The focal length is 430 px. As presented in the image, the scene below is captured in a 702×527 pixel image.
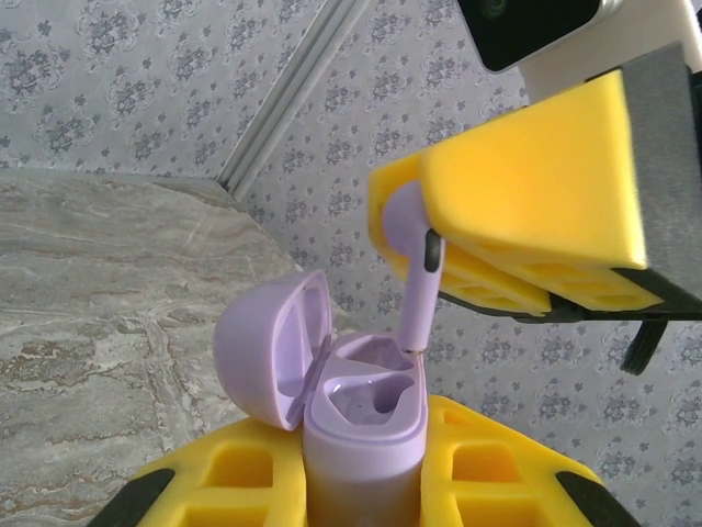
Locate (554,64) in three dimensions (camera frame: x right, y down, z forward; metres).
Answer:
(0.068, -0.069, 0.147)

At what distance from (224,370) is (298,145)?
0.725m

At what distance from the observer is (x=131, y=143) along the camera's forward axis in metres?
0.577

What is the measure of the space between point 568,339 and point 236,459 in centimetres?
64.8

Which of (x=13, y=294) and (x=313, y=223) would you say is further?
(x=313, y=223)

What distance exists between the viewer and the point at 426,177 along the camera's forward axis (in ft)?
0.249

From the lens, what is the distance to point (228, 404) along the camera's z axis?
1.296 feet

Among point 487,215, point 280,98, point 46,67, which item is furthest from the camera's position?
point 280,98

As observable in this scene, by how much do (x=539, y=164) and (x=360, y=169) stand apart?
2.147 ft

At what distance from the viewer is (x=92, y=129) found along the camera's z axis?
20.31 inches

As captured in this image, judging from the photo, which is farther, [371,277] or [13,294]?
[371,277]

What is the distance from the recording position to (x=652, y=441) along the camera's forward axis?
599 millimetres

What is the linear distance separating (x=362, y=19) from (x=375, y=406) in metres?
0.731

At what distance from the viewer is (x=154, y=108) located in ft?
1.852

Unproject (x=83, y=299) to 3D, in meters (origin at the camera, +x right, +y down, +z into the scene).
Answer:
(-0.244, 0.031, 0.382)

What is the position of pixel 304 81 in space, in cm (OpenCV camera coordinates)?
(-8.7, -30.6, 72.0)

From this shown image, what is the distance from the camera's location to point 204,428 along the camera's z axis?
0.359m

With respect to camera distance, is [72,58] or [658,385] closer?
[72,58]

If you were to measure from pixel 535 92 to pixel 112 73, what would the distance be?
500 millimetres

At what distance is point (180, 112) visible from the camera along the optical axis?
1.986 ft

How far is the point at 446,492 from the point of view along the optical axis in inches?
2.27

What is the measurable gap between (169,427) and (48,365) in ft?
0.329

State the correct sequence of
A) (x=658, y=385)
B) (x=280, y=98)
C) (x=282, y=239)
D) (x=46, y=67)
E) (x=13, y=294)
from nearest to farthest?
1. (x=13, y=294)
2. (x=46, y=67)
3. (x=658, y=385)
4. (x=280, y=98)
5. (x=282, y=239)
